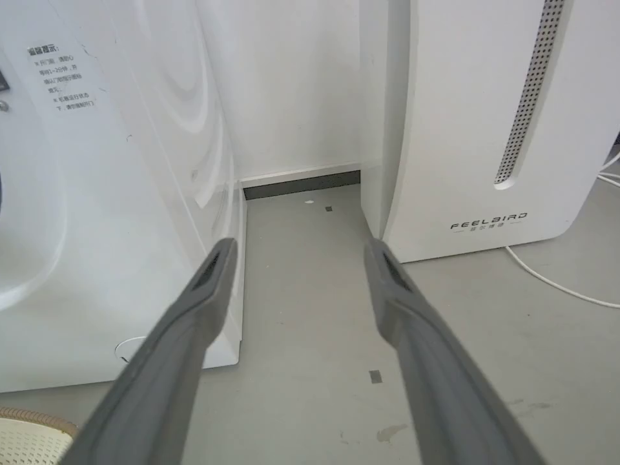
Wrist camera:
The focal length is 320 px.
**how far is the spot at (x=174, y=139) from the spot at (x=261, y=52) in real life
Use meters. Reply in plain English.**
Roughly 0.433 m.

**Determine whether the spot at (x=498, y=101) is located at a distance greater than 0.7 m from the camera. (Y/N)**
N.

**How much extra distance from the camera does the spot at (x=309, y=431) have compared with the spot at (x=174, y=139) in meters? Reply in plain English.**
The spot at (x=309, y=431) sits 0.092 m further back.

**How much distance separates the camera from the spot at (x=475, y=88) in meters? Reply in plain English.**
It's about 0.423 m away.

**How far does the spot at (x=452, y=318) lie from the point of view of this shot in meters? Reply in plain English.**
The depth is 0.577 m.

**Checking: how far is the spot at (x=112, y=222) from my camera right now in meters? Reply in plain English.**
Looks like 0.306 m.

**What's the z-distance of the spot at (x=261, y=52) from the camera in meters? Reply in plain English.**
That's 0.687 m.

